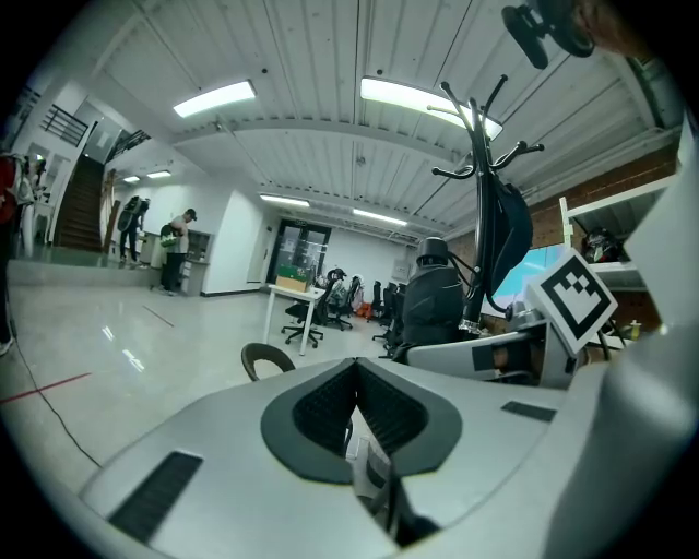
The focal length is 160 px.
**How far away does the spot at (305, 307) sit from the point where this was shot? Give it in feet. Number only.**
7.2

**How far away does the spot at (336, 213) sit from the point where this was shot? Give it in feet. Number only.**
14.0

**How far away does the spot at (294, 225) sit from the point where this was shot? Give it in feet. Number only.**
15.1

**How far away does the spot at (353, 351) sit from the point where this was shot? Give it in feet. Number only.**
7.8

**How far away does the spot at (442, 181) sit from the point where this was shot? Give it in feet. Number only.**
7.4

